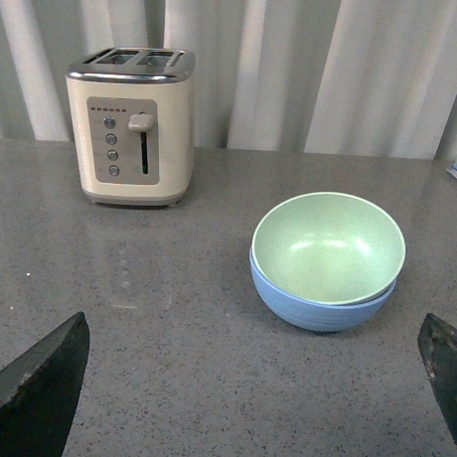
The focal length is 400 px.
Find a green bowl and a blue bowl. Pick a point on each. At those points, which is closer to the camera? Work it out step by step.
Green bowl: pixel (329, 247), depth ≈ 41.6 cm
Blue bowl: pixel (305, 313), depth ≈ 33.2 cm
Depths: 33.2 < 41.6
Answer: blue bowl
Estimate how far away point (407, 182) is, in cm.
68.6
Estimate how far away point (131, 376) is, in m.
0.313
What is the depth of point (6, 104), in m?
0.766
